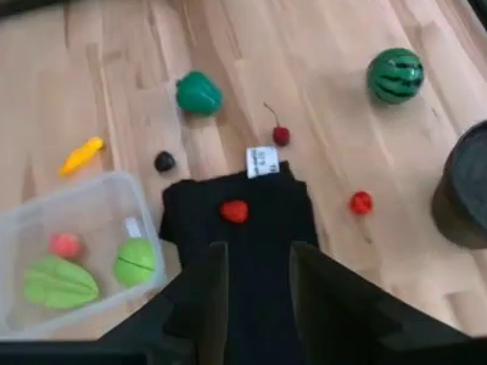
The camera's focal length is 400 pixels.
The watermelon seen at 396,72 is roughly 59 mm across.
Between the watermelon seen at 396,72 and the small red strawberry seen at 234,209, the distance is 231 mm.
